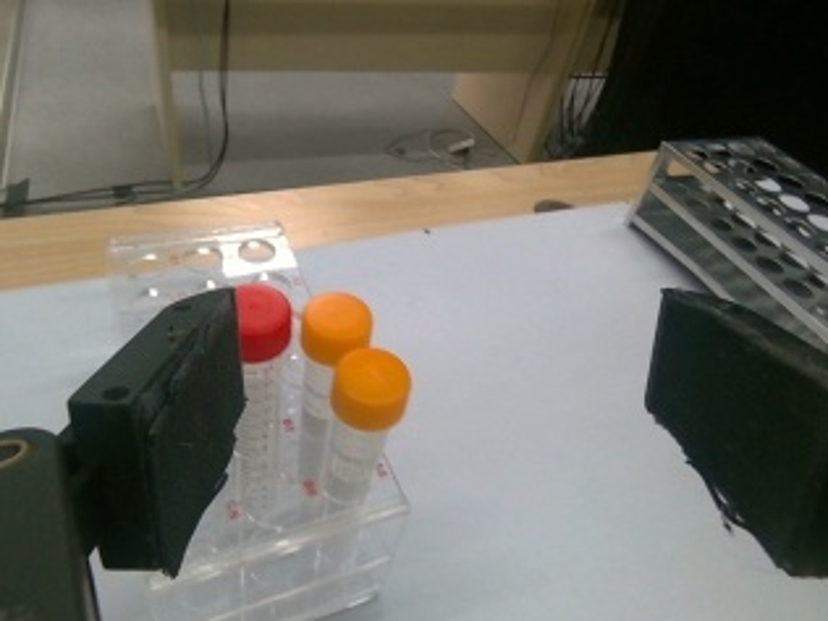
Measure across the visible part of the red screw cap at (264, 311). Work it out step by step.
Physical size ≈ 2.2 cm
Edges: (264, 284), (264, 362)
Apparent size = 362 − 284 = 78 px
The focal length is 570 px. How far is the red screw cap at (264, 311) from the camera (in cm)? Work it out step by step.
Distance = focal length × physical size ÷ apparent size = 570 × 2.2 ÷ 78 = 16.1 cm
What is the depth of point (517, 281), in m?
0.387
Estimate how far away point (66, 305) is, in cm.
31.2
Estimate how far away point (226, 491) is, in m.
0.175
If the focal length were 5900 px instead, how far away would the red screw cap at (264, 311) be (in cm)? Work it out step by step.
Distance = focal length × physical size ÷ apparent size = 5900 × 2.2 ÷ 78 = 166.4 cm
